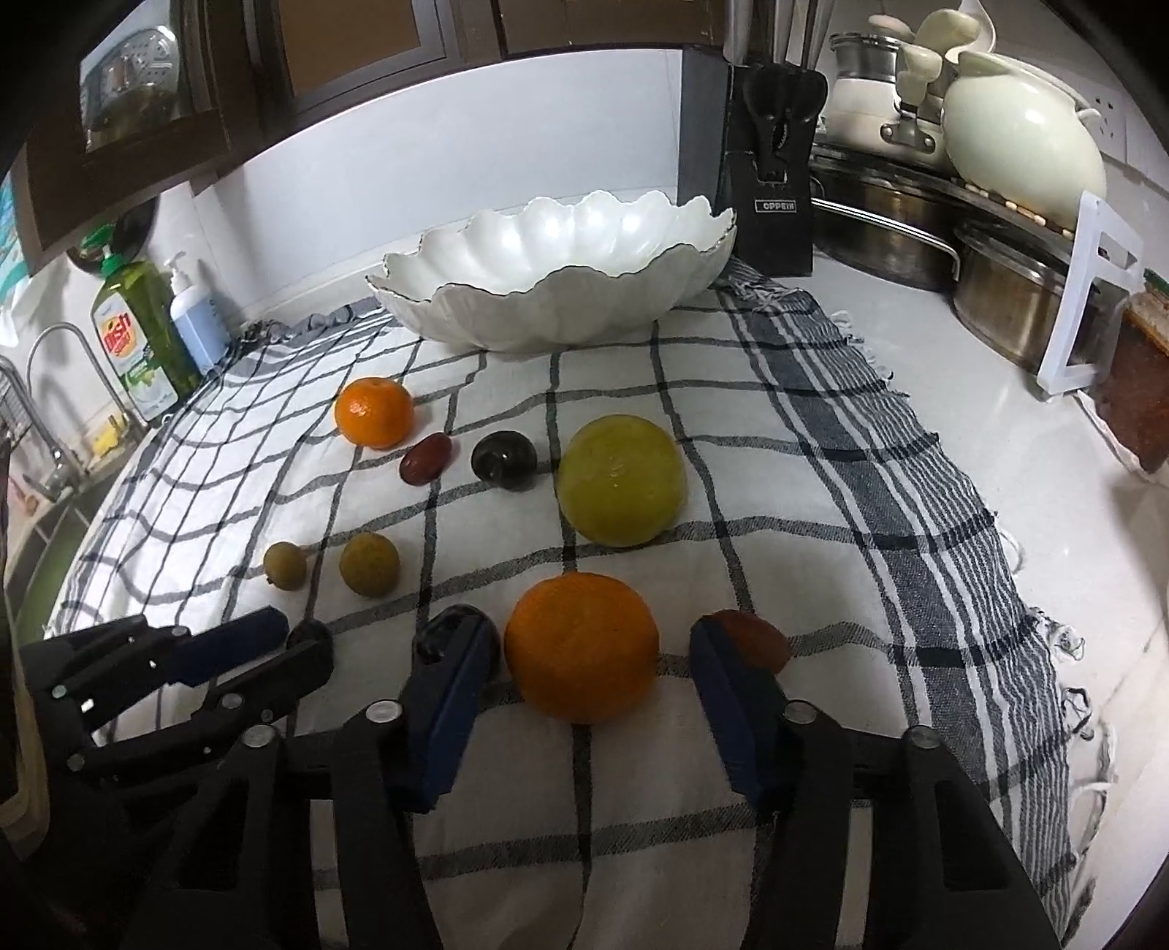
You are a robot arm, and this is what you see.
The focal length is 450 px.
### A shout from the camera bounces off each object. Which of the black knife block seen at (744, 169) or the green-yellow fruit seen at (622, 476) sends its echo back quicker?
the green-yellow fruit

### If you slide a card upward over the picture from the bottom, which of the black knife block seen at (744, 169) or the green-yellow fruit seen at (622, 476) disappears sooner?
the green-yellow fruit

